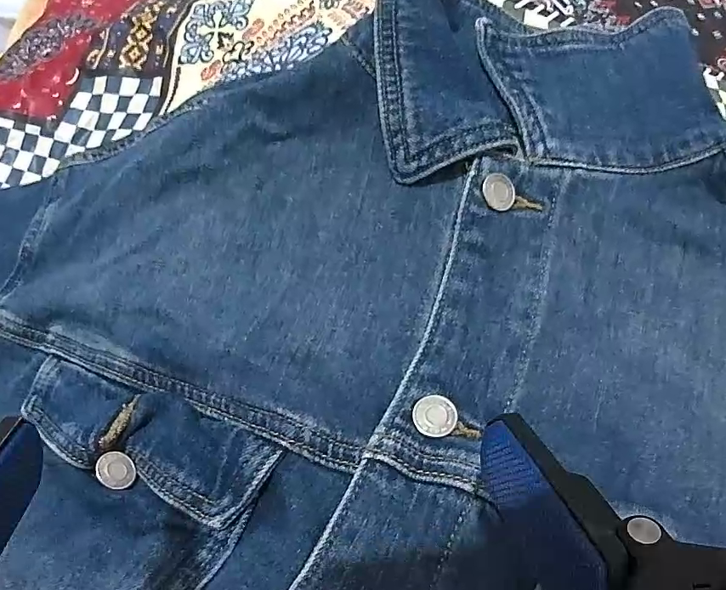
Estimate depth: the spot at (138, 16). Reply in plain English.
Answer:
The depth of the spot at (138, 16) is 34.0 centimetres.
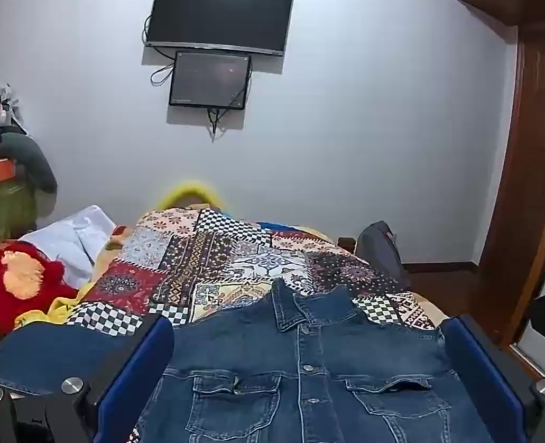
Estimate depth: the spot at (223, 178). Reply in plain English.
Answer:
The depth of the spot at (223, 178) is 180.6 centimetres.
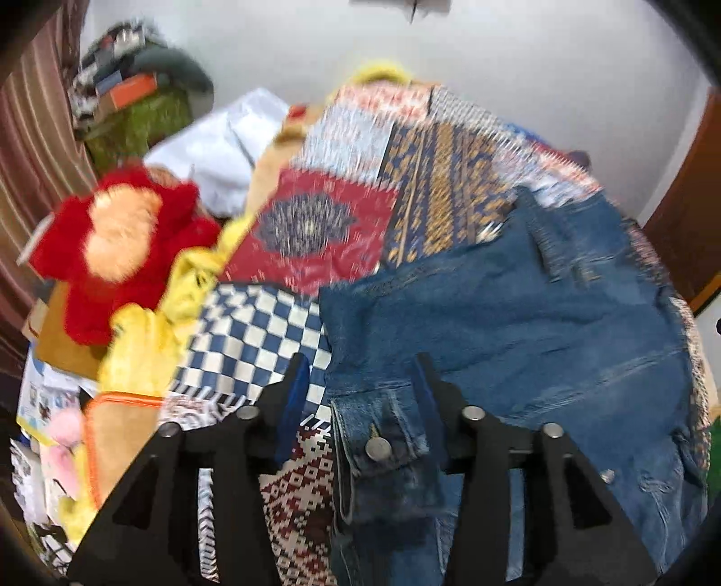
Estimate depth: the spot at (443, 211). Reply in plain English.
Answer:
The depth of the spot at (443, 211) is 29.6 centimetres.
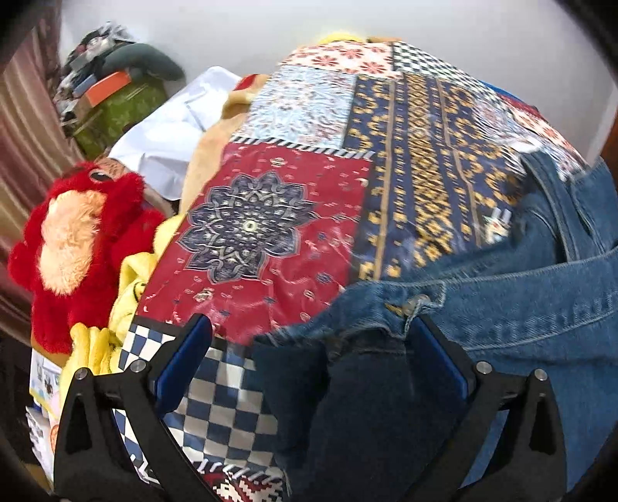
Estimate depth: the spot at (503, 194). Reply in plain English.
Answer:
The depth of the spot at (503, 194) is 14.6 centimetres.
